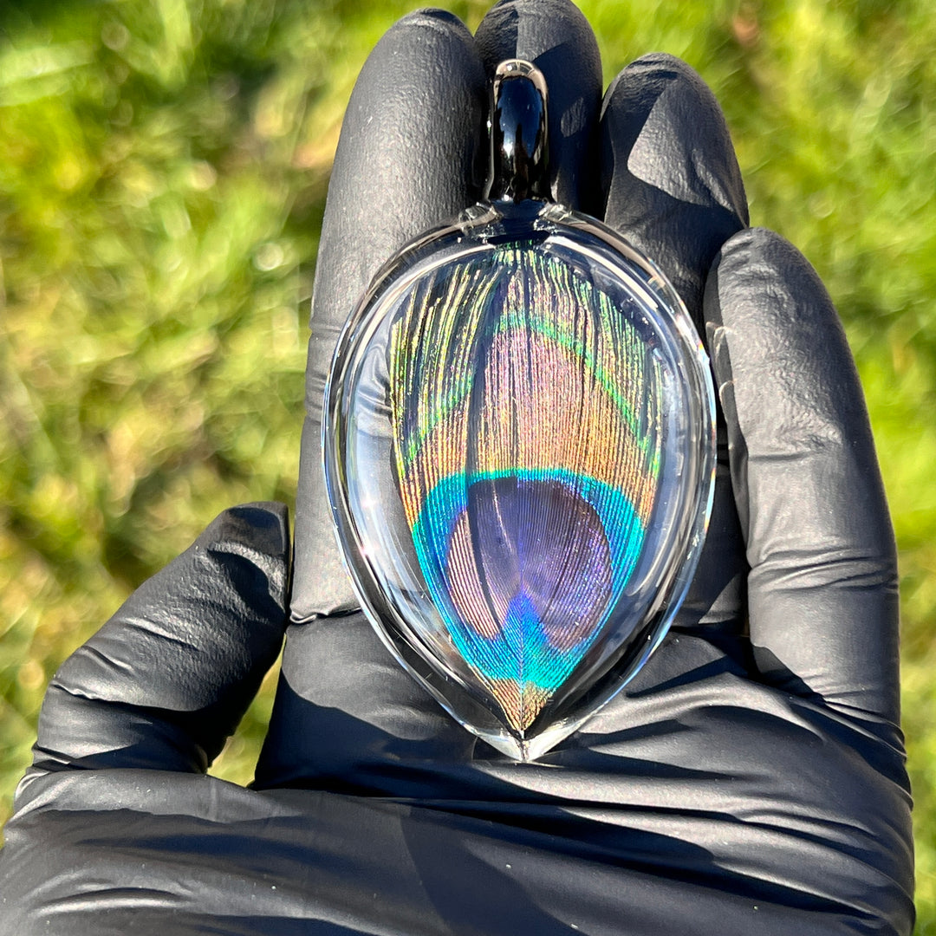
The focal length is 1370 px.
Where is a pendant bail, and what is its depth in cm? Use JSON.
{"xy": [517, 133], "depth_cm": 15.8}
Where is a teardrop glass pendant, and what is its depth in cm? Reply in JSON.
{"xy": [519, 448], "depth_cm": 16.8}
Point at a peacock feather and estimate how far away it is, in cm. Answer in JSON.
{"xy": [523, 459], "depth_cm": 16.8}
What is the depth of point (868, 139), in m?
0.202
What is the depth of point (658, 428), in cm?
16.5
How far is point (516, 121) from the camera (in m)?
0.157
